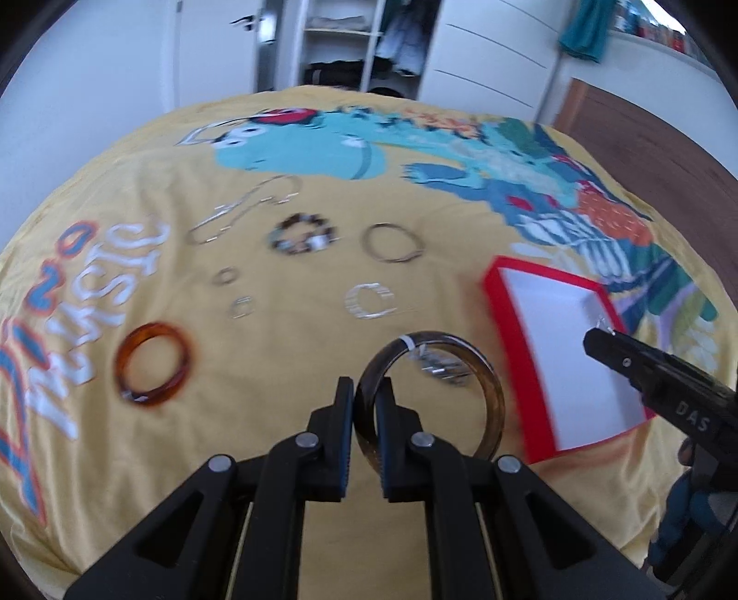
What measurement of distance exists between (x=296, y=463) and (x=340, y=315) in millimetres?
186

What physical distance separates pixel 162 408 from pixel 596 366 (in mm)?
438

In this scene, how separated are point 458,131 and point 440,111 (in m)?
0.276

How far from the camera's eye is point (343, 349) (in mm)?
224

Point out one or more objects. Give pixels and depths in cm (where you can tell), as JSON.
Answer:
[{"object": "chain", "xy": [244, 208]}, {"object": "flat silver ring", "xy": [371, 300]}, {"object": "amber bangle", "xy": [154, 364]}, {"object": "thin gold bangle", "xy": [392, 242]}, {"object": "yellow bedspread", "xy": [285, 369], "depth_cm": 20.4}, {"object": "beaded bracelet", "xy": [302, 233]}]

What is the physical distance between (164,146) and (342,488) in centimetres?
72.0

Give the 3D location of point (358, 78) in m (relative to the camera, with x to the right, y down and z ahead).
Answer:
(-0.036, -1.270, 1.160)

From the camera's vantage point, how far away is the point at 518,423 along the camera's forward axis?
0.652 feet

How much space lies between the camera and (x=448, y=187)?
1.420 feet

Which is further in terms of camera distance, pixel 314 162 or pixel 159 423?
pixel 314 162

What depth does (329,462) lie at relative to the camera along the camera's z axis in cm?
6.9

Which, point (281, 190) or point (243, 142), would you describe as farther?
point (243, 142)

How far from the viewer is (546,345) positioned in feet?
0.851

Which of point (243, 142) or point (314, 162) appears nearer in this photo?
point (314, 162)

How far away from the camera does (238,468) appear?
6.3cm

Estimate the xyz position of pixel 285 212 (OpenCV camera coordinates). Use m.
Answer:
(-0.097, -0.121, 0.322)

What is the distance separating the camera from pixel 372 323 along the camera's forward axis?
245 millimetres

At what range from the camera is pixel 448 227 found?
0.357m
